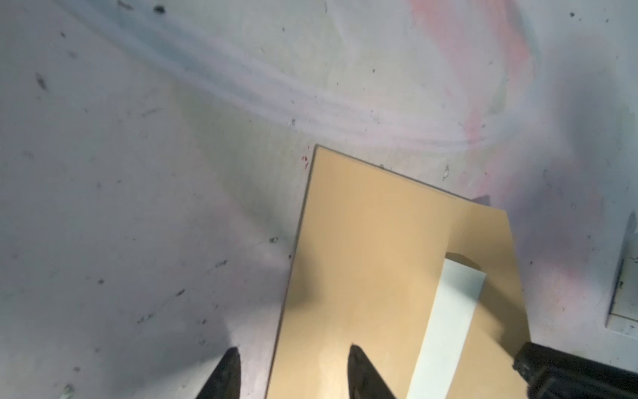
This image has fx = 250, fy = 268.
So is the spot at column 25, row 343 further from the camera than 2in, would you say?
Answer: Yes
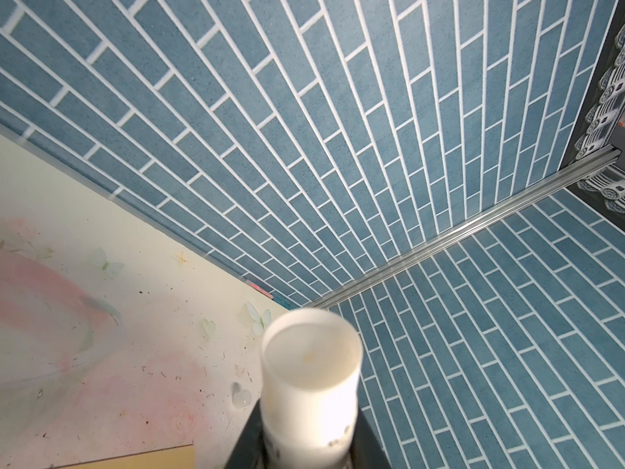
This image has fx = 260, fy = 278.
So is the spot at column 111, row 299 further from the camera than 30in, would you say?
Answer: No
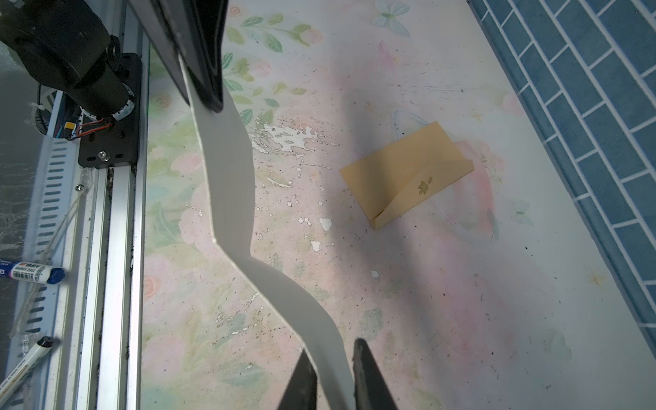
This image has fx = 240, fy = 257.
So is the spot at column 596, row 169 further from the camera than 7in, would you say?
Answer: Yes
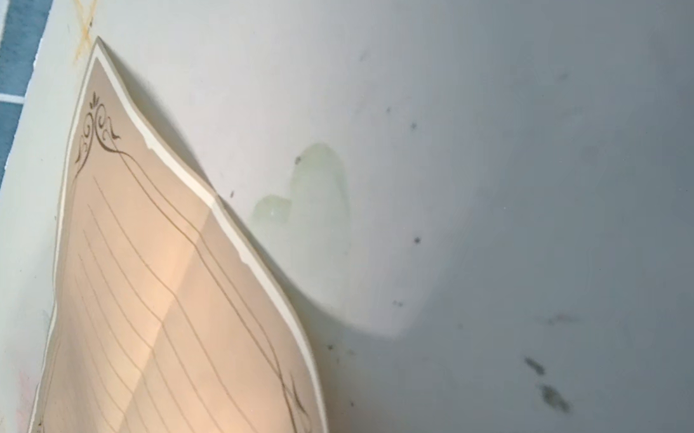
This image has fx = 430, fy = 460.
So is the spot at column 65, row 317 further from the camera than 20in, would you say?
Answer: No
